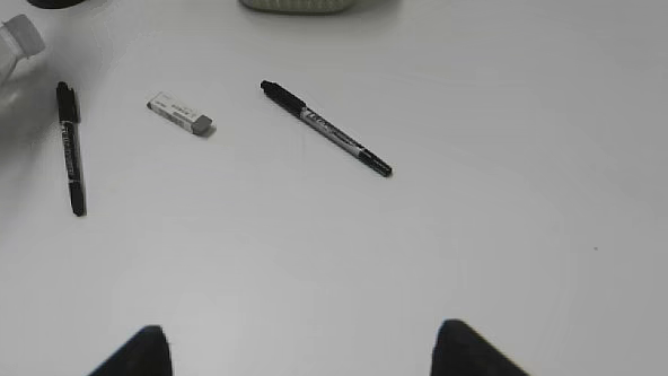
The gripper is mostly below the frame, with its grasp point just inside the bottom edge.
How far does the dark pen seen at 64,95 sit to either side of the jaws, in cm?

left: 19.2

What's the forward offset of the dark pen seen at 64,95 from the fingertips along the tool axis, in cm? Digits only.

38.3

